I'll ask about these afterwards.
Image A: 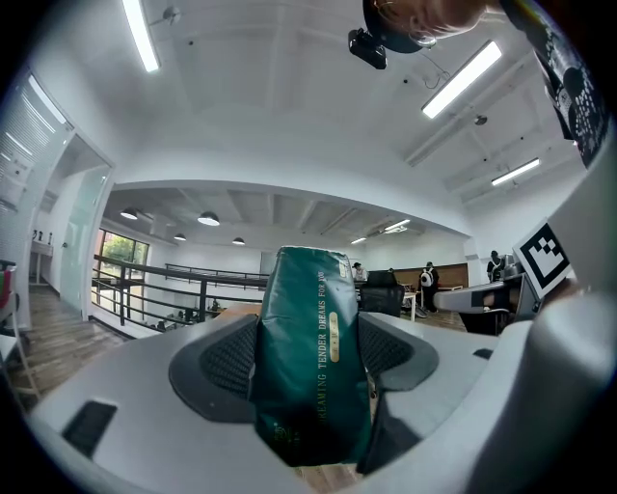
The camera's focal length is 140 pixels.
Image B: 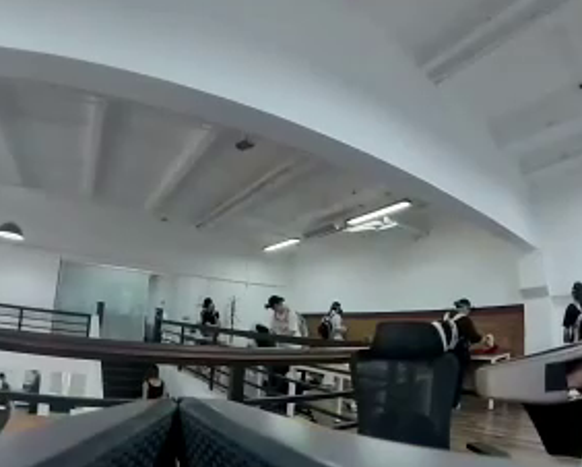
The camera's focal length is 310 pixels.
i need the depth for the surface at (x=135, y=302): 5.99 m
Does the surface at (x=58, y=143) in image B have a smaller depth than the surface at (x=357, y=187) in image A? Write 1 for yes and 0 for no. 0
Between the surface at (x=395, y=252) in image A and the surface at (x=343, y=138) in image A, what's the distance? 5.05 m
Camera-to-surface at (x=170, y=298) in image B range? 5.98 m
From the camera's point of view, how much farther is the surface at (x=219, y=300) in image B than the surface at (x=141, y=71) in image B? 5.46 m
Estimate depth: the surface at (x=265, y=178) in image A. 1.70 m
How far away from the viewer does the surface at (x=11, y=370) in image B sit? 3.90 m
